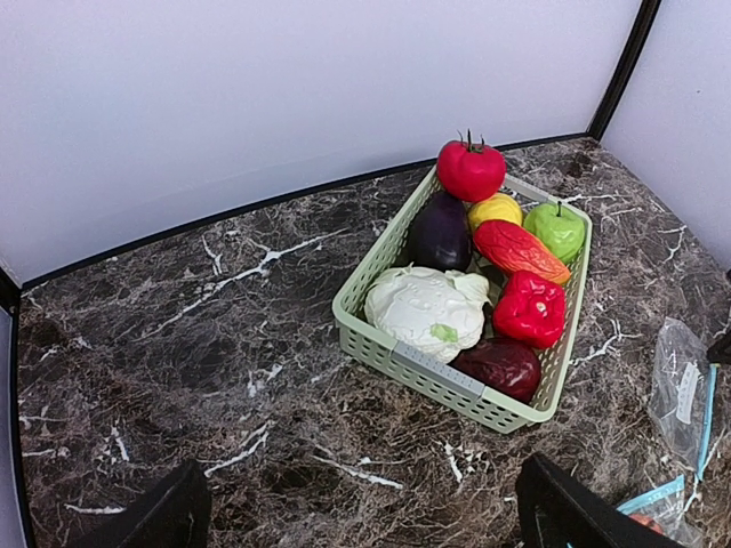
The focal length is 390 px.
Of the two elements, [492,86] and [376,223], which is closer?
[376,223]

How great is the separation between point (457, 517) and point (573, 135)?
824 mm

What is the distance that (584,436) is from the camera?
34.4cm

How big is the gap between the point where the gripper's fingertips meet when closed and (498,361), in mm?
255

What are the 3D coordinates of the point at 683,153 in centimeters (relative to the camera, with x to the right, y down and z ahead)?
(69.3, -25.9, 59.8)

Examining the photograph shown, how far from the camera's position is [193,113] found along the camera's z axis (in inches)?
15.78

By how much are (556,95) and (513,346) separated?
0.586 metres

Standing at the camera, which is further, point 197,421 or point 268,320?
point 268,320

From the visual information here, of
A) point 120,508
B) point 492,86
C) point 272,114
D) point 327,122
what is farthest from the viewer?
point 492,86

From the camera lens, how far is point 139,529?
0.058 metres

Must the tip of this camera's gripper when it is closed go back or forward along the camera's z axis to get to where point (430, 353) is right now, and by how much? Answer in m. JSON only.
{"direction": "forward", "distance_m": 0.227}

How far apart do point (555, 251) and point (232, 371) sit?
14.50 inches

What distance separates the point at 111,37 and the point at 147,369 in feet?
1.131

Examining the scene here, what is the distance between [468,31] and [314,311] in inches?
17.31

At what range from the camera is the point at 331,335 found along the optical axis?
0.405 m

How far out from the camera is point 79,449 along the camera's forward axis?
0.298 meters

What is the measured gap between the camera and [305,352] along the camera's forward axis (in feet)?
1.281

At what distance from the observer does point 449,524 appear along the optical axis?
293mm

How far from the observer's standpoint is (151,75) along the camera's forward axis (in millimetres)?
342

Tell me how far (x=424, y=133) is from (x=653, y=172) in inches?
22.51

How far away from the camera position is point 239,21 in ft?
1.123

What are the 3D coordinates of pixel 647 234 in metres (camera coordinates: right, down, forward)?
(0.508, -0.072, 0.552)

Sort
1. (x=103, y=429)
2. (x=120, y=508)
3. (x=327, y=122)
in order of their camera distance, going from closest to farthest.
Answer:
1. (x=120, y=508)
2. (x=103, y=429)
3. (x=327, y=122)

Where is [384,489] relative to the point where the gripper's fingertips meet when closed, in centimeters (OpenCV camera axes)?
(2.3, 13.5, 21.9)

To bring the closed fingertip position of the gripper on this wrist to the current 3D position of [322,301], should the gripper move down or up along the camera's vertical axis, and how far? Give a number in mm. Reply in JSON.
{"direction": "up", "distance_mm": 25}

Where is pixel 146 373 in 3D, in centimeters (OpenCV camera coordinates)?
(-21.7, 10.1, 35.8)

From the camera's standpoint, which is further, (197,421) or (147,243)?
(147,243)
